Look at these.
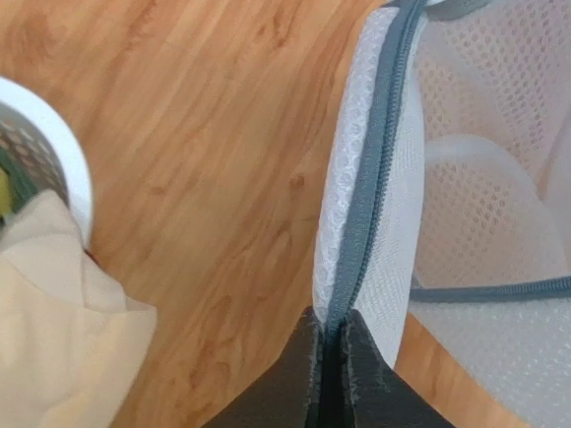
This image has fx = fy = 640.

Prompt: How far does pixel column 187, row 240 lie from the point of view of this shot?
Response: About 38 centimetres

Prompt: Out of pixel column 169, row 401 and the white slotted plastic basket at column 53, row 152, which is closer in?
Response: The white slotted plastic basket at column 53, row 152

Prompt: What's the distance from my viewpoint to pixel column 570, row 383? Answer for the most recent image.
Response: About 14 centimetres

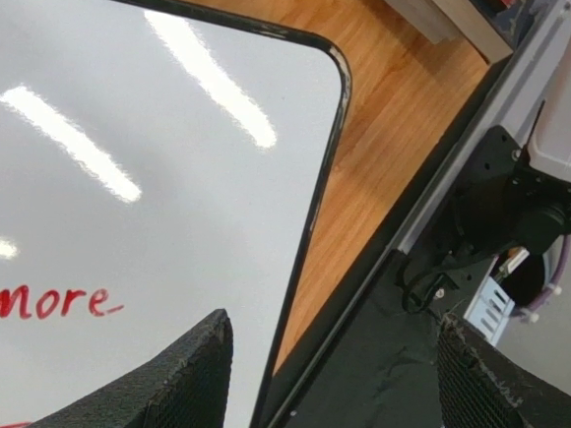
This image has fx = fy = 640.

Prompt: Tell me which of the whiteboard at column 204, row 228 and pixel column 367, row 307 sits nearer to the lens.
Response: The whiteboard at column 204, row 228

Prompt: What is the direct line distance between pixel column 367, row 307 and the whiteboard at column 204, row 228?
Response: About 23 centimetres

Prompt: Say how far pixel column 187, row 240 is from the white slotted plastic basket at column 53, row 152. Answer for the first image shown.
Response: About 10 centimetres

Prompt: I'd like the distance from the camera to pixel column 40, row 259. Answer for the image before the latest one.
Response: About 26 centimetres

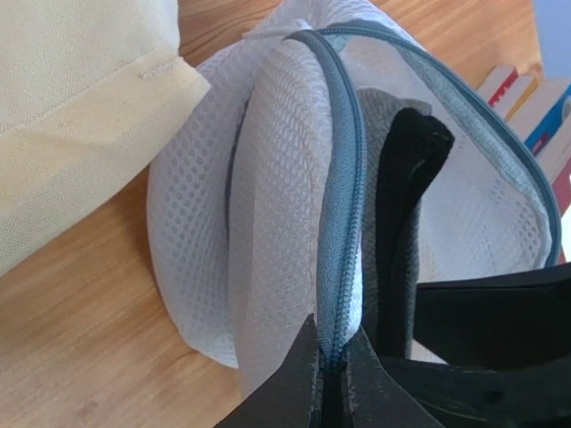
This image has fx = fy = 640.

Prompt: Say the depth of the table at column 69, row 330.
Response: About 27 centimetres

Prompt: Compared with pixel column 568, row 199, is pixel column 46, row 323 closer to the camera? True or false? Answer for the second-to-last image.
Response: True

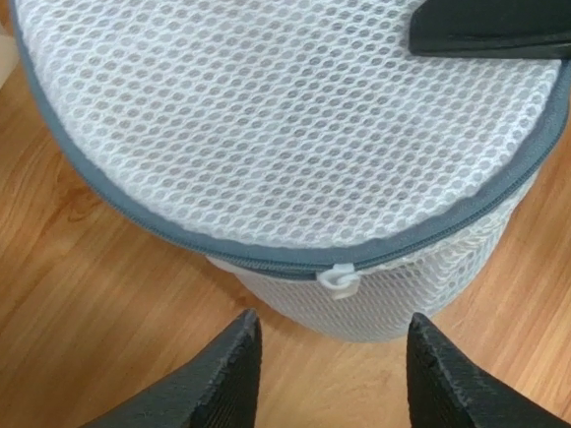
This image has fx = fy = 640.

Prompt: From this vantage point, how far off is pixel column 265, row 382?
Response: About 34 centimetres

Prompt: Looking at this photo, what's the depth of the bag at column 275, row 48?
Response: About 19 centimetres

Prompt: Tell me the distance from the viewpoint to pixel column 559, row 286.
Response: About 36 centimetres

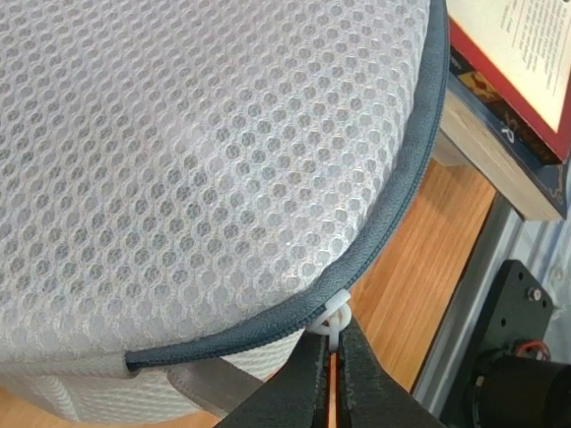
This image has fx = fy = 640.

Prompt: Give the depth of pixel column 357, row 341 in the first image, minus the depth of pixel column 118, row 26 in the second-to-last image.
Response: -7 centimetres

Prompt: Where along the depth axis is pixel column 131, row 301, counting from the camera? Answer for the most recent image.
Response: About 12 centimetres

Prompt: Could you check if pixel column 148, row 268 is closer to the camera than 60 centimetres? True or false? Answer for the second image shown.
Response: True

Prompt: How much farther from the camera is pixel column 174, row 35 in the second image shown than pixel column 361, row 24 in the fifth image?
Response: 11 centimetres

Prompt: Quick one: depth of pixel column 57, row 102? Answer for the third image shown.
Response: About 13 centimetres

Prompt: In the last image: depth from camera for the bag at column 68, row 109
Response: About 14 centimetres

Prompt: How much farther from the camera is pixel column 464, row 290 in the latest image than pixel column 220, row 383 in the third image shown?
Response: 12 centimetres

